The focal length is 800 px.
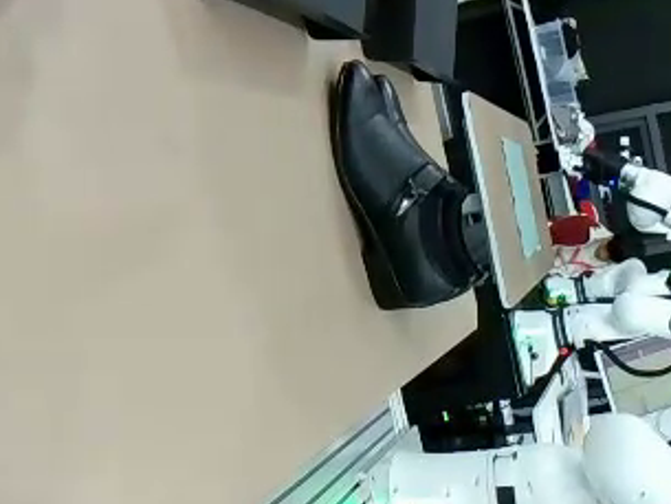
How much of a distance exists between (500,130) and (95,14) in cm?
202.9

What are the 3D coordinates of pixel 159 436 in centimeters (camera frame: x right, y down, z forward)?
(-10.6, 10.6, 45.7)

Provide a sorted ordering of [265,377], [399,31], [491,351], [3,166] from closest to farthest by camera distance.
[3,166], [265,377], [399,31], [491,351]

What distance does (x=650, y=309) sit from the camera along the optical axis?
190.0 centimetres

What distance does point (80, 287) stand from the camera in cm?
42.4

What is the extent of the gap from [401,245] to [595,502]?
0.467 meters

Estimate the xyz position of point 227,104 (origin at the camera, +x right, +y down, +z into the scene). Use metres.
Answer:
(-0.087, -0.117, 0.626)

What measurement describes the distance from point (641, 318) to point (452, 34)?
1124 millimetres

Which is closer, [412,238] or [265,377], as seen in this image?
[265,377]

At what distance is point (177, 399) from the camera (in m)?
0.482

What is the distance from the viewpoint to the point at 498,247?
6.625 ft

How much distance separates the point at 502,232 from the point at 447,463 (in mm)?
1118

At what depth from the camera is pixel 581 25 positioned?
440.4 cm

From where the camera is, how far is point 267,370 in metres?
0.598

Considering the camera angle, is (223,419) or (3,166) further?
(223,419)

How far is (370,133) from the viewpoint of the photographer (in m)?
0.819

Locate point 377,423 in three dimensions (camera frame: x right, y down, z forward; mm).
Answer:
(56, 238, 1092)

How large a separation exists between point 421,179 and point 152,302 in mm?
408

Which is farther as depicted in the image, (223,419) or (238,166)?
(238,166)

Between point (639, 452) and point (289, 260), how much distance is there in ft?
1.771

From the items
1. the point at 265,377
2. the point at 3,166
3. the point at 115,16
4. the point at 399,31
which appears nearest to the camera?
the point at 3,166

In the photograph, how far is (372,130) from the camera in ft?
2.695

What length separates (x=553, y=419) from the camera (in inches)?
86.11
